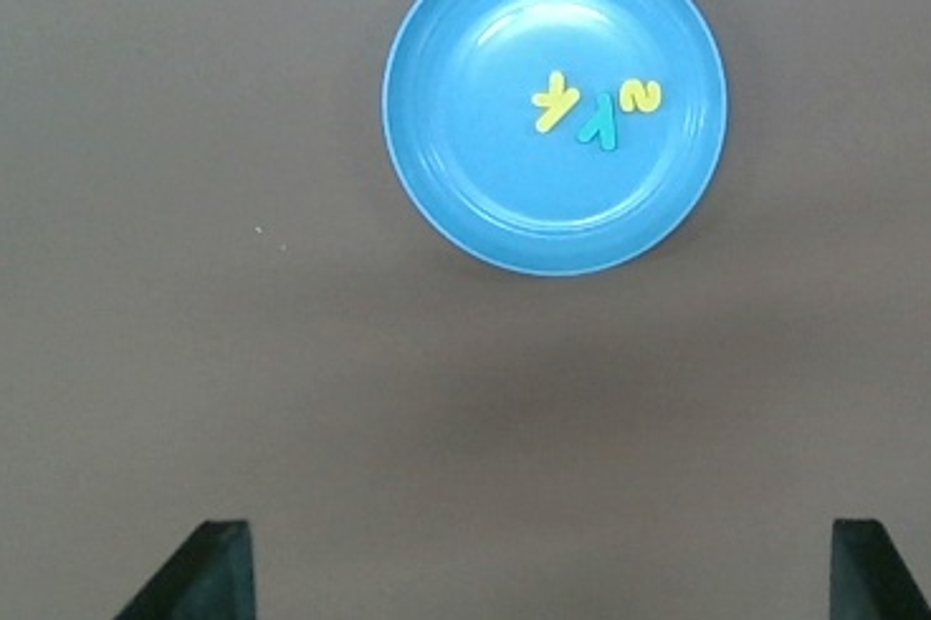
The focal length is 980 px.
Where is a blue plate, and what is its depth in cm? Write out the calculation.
Pixel: (557, 97)
Edge pixels: (383, 105), (724, 105)
Size in the image = 724 - 383 = 341 px
Actual size ≈ 19.8 cm
Depth = focal length × actual size / size in the image = 980 × 19.8 / 341 = 56.9 cm
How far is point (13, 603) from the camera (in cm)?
63.0
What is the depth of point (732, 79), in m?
0.590
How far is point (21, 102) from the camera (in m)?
0.581
